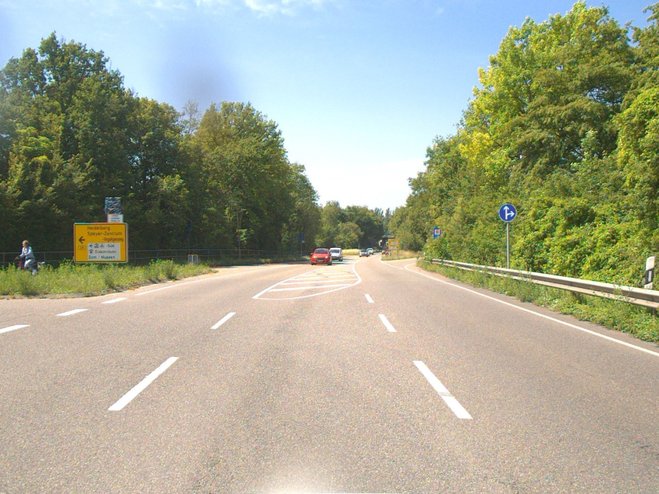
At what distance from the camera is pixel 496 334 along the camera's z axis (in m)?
11.6

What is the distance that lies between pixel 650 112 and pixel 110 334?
46.8ft

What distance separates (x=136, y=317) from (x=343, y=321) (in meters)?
4.15

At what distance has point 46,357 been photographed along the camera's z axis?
888 centimetres

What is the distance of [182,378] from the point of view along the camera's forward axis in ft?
25.1

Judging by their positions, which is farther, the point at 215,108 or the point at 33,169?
the point at 215,108

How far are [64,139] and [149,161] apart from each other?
27.1ft

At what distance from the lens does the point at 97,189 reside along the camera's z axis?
151 feet

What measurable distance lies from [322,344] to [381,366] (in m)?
1.89

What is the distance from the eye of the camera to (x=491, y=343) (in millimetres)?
10586

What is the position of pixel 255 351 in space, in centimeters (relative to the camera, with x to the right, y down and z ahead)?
(-102, 137, 948)

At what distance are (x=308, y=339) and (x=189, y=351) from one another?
82.2 inches

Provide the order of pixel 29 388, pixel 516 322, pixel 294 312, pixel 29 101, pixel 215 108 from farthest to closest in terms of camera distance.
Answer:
1. pixel 215 108
2. pixel 29 101
3. pixel 294 312
4. pixel 516 322
5. pixel 29 388

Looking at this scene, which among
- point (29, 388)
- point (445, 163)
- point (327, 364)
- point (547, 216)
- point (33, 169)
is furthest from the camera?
point (445, 163)

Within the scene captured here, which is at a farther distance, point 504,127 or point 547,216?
point 504,127

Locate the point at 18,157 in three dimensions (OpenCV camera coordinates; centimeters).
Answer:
(-1785, -493, 3927)

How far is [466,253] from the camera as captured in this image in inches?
1451

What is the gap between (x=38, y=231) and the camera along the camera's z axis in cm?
4067

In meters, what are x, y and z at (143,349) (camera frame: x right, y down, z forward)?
(-2.57, 1.36, 9.51)

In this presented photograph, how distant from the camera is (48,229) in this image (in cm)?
4123

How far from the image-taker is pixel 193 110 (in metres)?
63.2

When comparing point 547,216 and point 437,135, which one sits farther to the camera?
point 437,135

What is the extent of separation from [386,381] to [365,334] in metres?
3.92
